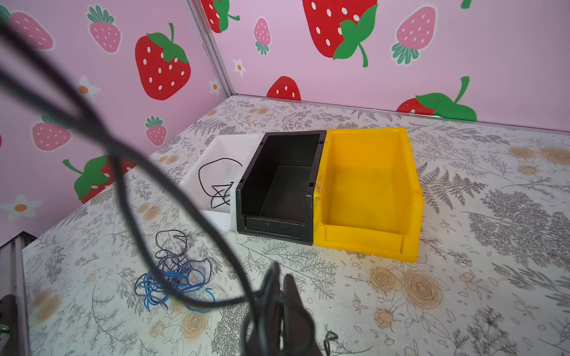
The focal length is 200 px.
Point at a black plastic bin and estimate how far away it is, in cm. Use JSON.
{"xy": [276, 187], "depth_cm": 39.6}
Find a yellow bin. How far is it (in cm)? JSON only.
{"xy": [369, 200], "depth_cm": 32.6}
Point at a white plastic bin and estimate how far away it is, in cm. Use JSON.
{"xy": [222, 179], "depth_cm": 45.0}
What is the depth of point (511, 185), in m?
0.288
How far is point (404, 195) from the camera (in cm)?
26.4
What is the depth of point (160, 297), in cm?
30.3
